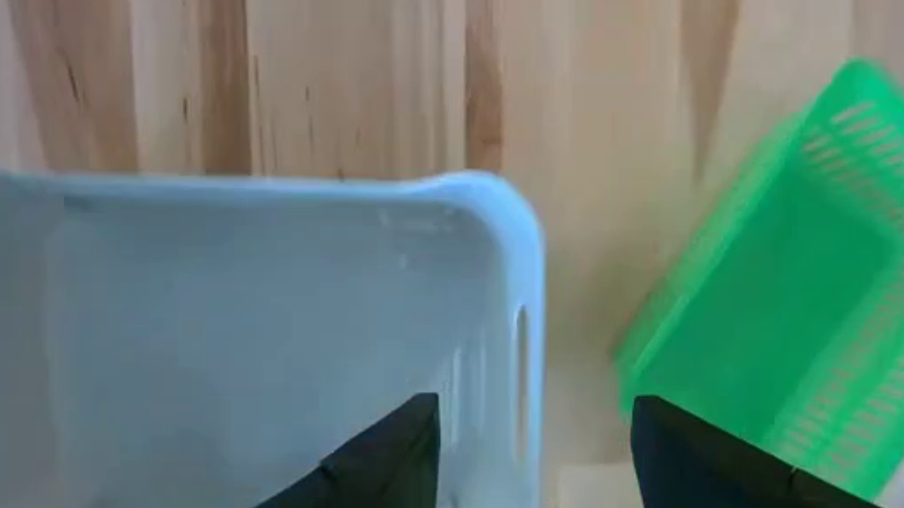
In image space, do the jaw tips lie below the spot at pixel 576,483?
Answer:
No.
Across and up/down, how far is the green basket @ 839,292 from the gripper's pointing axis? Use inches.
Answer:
Right by 6 inches and down by 1 inch.
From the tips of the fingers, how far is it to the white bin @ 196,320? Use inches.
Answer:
Around 7 inches.
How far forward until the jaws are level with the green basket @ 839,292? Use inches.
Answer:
Around 6 inches.
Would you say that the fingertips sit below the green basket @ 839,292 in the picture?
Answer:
Yes.
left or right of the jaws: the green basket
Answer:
Right.
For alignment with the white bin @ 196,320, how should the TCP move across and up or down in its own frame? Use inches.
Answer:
It's 5 inches left and 1 inch down.
